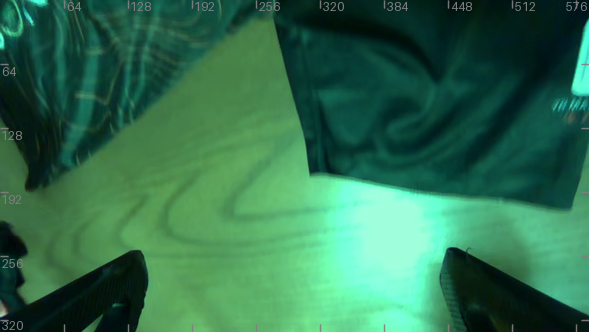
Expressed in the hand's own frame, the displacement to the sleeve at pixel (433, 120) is 8.6cm right, 2.0cm up and 10.7cm forward.
